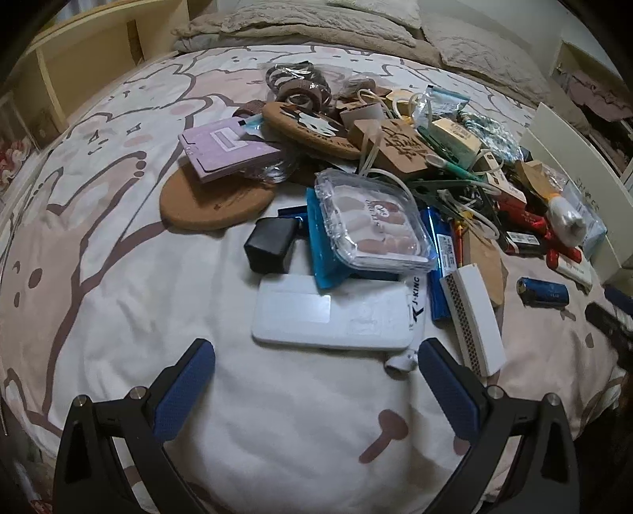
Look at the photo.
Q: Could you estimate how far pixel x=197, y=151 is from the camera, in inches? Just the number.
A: 6.1
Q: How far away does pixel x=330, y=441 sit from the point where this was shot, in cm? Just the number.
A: 9.8
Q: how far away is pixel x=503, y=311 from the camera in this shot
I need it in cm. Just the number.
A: 13.8
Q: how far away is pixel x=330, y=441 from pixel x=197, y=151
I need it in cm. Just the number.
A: 20.9
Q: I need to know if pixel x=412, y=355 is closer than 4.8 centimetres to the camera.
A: No.
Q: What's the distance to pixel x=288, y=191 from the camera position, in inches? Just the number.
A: 7.1
